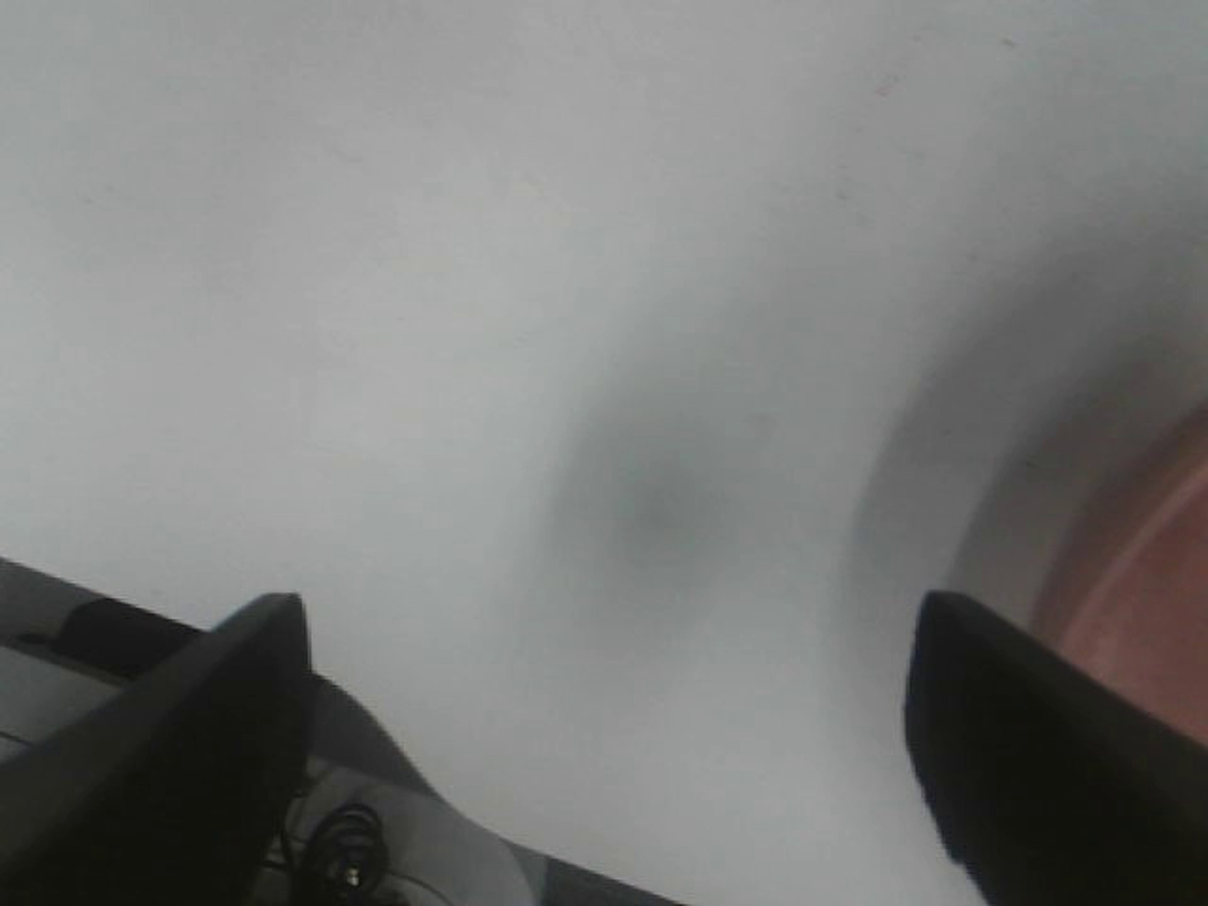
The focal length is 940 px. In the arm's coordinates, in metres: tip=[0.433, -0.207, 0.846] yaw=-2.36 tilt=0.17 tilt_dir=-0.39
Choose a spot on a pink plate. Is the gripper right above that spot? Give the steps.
Pink plate: pixel (1142, 569)
Going straight down, the gripper lands at: (622, 473)
Offset right in the picture ≈ 0.110 m
Offset up in the picture ≈ -0.016 m
Picture right, in the arm's axes = (cos(yaw), sin(yaw)) = (cos(-2.36), sin(-2.36)) = (-0.710, -0.704)
Picture up, in the arm's axes = (-sin(yaw), cos(yaw)) = (0.704, -0.710)
Move = offset right × picture right + offset up × picture up = 0.110 × (-0.710, -0.704) + (-0.016) × (0.704, -0.710) = (-0.089, -0.066) m
New position = tip + move = (0.433, -0.207) + (-0.089, -0.066) = (0.344, -0.273) m
Length of the move = √((-0.089)² + (-0.066)²) = 0.111 m
Lined up (within 0.02 m)? 0.111 ≥ 0.02, so no
